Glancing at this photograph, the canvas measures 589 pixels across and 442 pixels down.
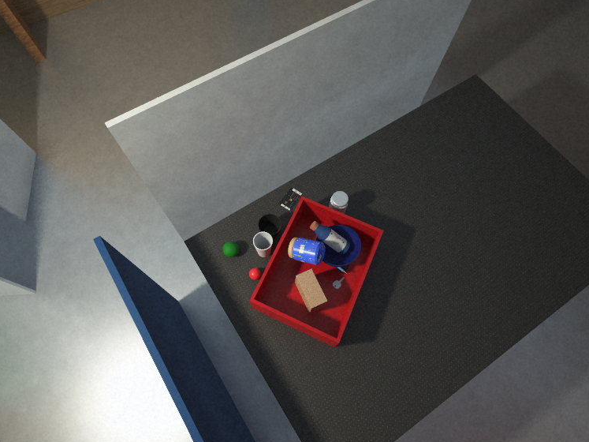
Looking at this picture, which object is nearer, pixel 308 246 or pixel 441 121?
pixel 308 246

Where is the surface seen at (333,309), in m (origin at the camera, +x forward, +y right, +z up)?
(1.337, 0.131, -0.300)

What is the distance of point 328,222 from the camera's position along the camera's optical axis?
4.711 feet

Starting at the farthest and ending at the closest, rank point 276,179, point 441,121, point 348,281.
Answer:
point 276,179 > point 441,121 > point 348,281

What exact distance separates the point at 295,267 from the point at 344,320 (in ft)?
0.90

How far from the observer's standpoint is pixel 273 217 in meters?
1.40

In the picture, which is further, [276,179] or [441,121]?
[276,179]

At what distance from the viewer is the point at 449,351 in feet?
4.26

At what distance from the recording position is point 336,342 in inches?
47.07

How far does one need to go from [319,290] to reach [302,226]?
0.933ft

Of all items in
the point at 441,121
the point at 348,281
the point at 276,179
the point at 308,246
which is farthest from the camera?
the point at 276,179

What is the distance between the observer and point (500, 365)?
188.0cm

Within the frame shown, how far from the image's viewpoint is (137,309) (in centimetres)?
103.4

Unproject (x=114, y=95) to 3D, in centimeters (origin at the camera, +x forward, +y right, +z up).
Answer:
(243.0, -111.4, 77.4)

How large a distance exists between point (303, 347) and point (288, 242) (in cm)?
36.5

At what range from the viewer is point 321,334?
119.1cm

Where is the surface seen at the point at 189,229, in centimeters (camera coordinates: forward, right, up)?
(179.7, -47.9, -3.8)

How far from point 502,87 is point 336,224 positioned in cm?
183.6

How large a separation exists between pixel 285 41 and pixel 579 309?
192.7 centimetres

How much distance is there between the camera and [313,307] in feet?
4.07

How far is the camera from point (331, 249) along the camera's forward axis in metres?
1.39

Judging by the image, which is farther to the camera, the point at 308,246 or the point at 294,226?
the point at 294,226

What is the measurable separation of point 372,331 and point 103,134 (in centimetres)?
192.3
